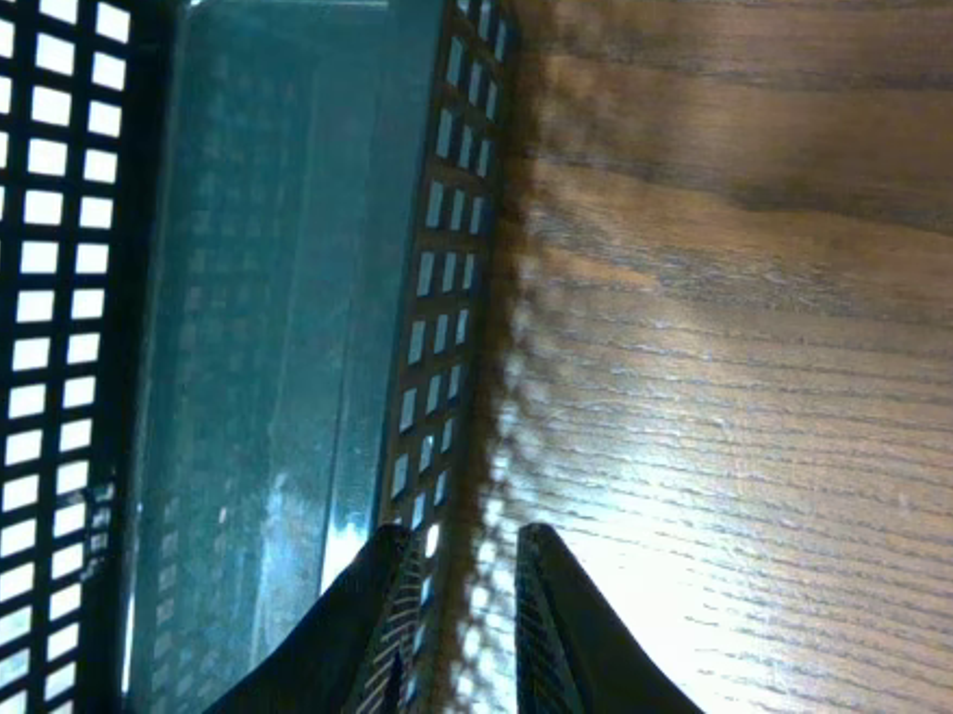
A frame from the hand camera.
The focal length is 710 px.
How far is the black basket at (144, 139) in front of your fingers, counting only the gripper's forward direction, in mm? 127 mm
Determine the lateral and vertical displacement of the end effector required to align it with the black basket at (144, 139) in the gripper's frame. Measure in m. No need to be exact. 0.09 m to the left, 0.04 m up
